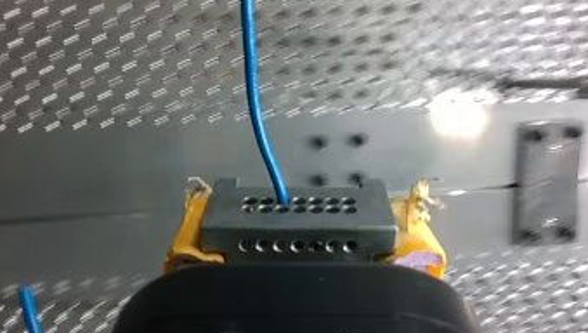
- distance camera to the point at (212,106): 41 centimeters
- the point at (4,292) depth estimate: 41 centimeters
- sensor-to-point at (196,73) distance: 41 centimeters
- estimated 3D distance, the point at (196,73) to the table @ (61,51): 10 centimeters
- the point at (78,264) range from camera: 41 centimeters
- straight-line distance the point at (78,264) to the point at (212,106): 16 centimeters
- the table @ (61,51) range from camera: 40 centimeters
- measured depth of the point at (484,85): 42 centimeters
